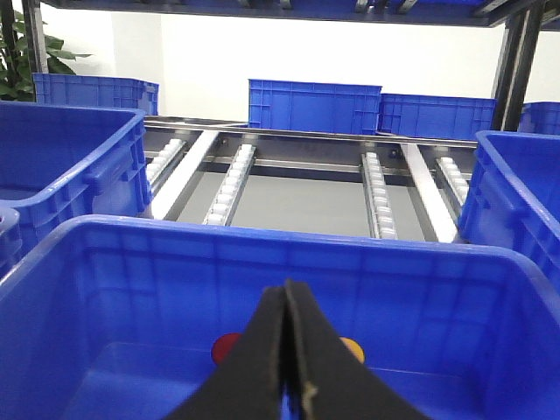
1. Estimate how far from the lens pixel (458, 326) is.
426 mm
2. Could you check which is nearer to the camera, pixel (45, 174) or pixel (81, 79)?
pixel (45, 174)
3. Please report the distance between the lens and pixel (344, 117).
1415 mm
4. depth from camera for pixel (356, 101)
1400 mm
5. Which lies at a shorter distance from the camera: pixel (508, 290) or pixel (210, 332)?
pixel (508, 290)
